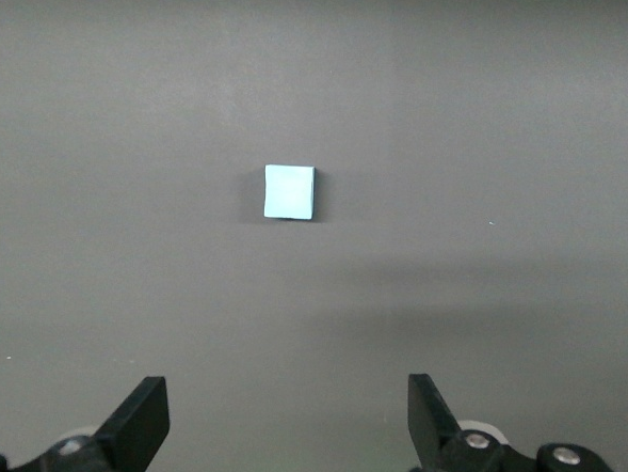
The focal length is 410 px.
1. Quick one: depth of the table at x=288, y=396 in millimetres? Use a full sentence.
The table at x=288, y=396 sits 613 millimetres from the camera.
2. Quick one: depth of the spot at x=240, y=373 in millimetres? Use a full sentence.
The spot at x=240, y=373 sits 609 millimetres from the camera.
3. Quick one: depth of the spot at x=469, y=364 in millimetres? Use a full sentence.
The spot at x=469, y=364 sits 594 millimetres from the camera.
